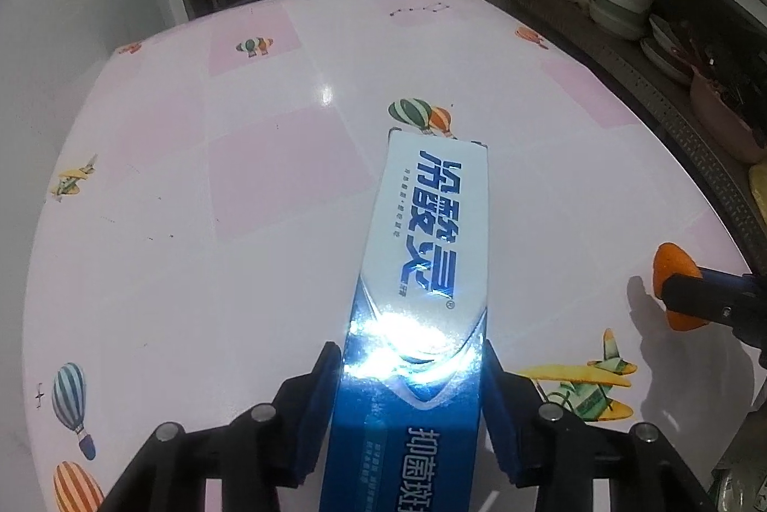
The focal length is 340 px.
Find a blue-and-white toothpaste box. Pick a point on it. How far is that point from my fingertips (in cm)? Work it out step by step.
Where the fingertips would meet: at (408, 355), depth ≈ 13.1 cm
Blue-and-white toothpaste box: at (399, 470), depth ≈ 8.6 cm
Ahead = object depth - fingertip depth = 8.6 - 13.1 = -4.5 cm
Right of the fingertips ≈ -0.3 cm
Down from the fingertips ≈ 2.5 cm
Straight-line distance = sqrt(ahead^2 + right^2 + down^2) = sqrt((-4.5)^2 + (-0.3)^2 + 2.5^2) = 5.2 cm
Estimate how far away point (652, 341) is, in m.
0.149
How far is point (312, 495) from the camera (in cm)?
11.4
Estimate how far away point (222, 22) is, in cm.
30.1
